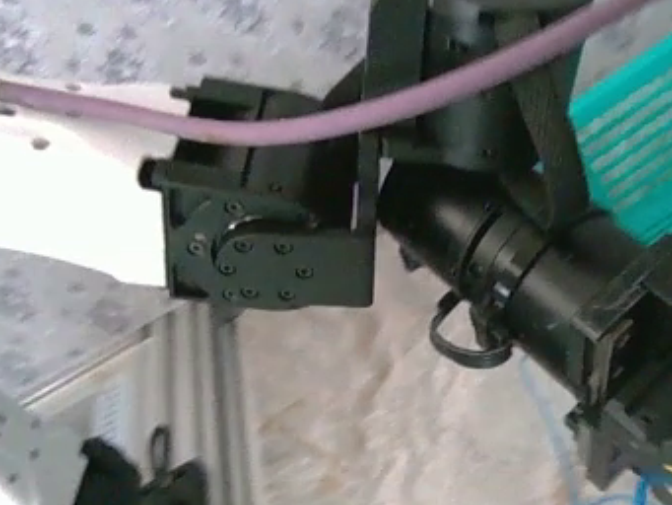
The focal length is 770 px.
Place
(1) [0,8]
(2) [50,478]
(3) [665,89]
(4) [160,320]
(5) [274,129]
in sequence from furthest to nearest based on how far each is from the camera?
(4) [160,320] > (1) [0,8] > (3) [665,89] > (2) [50,478] > (5) [274,129]

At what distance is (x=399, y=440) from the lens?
55.2 cm

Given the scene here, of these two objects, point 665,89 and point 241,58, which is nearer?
point 665,89

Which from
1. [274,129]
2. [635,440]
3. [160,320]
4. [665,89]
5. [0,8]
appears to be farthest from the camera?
[160,320]

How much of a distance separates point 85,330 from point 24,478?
38.8 centimetres

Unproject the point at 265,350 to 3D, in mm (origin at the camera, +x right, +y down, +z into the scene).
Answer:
(-62, 88, 701)

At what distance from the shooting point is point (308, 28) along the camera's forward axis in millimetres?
668

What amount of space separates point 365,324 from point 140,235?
1.301 ft

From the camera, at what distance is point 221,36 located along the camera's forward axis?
66.2cm

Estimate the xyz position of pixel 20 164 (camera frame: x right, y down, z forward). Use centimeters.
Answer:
(-10.2, -2.8, 26.6)

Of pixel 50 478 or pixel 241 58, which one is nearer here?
pixel 50 478

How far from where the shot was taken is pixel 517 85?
223 mm

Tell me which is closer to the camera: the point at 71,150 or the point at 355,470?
the point at 71,150

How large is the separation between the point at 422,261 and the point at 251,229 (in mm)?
65

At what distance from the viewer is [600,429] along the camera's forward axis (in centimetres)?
23.3

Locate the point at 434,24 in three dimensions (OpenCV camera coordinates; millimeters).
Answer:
(29, -67, 225)

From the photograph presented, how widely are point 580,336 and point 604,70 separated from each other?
0.595 metres

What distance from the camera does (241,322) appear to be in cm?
74.9

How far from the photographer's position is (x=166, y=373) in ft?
2.473

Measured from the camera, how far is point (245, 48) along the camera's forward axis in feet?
2.200

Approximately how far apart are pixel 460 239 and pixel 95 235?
12.6 cm

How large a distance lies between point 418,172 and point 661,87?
1.101ft

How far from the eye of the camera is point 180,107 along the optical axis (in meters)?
0.287
